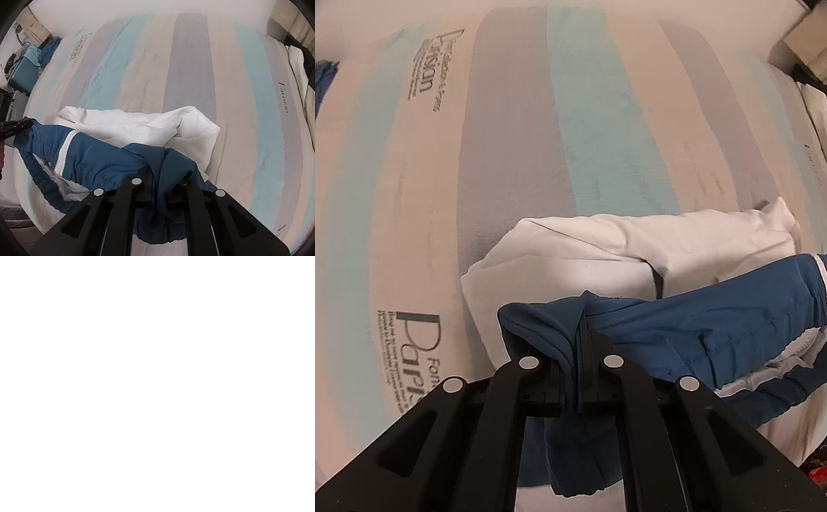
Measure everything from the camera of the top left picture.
Kindly provide the distance between the spot at <147, 84> and the spot at <203, 90>. (in cm)
The distance separating the spot at <147, 84> and the spot at <203, 90> is roughly 15.9 centimeters.
Which is farther out, the spot at <203, 90> or the spot at <201, 33>?
For the spot at <203, 90> versus the spot at <201, 33>, the deeper object is the spot at <201, 33>.
What is the distance between the camera and the spot at <208, 141> in cm?
The camera is separated from the spot at <208, 141> by 24.8 centimeters.
Of the spot at <257, 157> and the spot at <141, 173>, which sits deeper in the scene?
Measured from the camera, the farther of the spot at <257, 157> and the spot at <141, 173> is the spot at <257, 157>.
